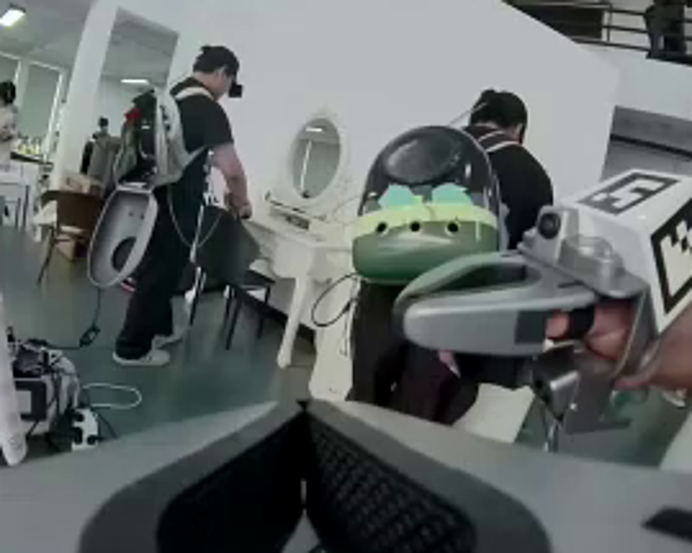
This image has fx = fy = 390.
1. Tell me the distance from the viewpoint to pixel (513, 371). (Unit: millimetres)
256
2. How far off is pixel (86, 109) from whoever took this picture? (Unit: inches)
120.6
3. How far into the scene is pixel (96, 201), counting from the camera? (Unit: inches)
92.0
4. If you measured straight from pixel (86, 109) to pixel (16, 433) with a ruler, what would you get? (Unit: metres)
3.600
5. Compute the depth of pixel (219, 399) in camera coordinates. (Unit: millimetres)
1818
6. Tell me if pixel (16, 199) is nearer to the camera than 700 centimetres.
Yes
